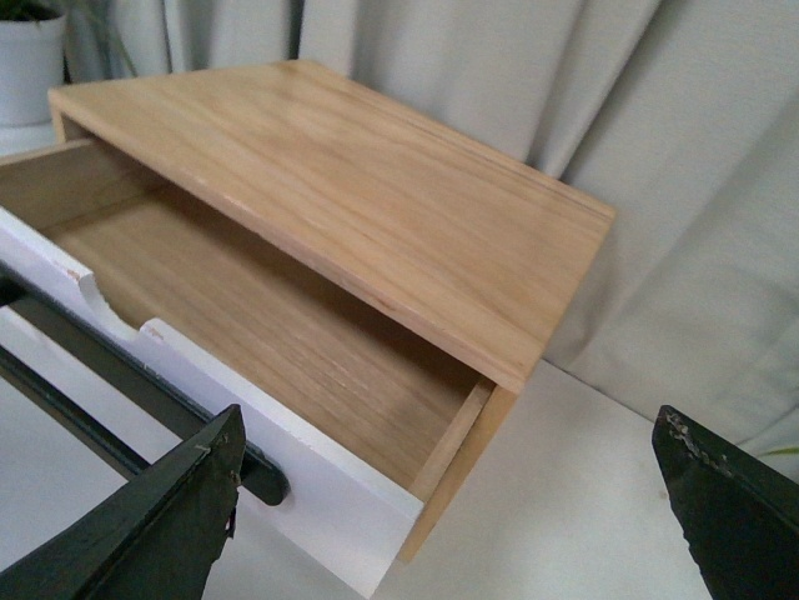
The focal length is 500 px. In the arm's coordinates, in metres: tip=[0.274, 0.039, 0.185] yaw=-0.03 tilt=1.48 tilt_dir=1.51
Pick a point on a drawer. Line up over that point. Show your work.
Drawer: pixel (317, 259)
Spot straight below the gripper: (356, 586)
Offset right in the picture ≈ -0.035 m
Offset up in the picture ≈ 0.160 m
Picture right, in the arm's axes = (cos(yaw), sin(yaw)) = (cos(-0.03), sin(-0.03)) = (1.000, -0.030)
Picture up, in the arm's axes = (-sin(yaw), cos(yaw)) = (0.030, 1.000)
Move = offset right × picture right + offset up × picture up = -0.035 × (1.000, -0.030) + 0.160 × (0.030, 1.000) = (-0.030, 0.161) m
New position = tip + move = (0.274, 0.039) + (-0.030, 0.161) = (0.244, 0.200) m
Distance to move = √((-0.030)² + 0.161²) = 0.164 m
Lined up before the move (within 0.02 m)? 0.164 ≥ 0.02, so no
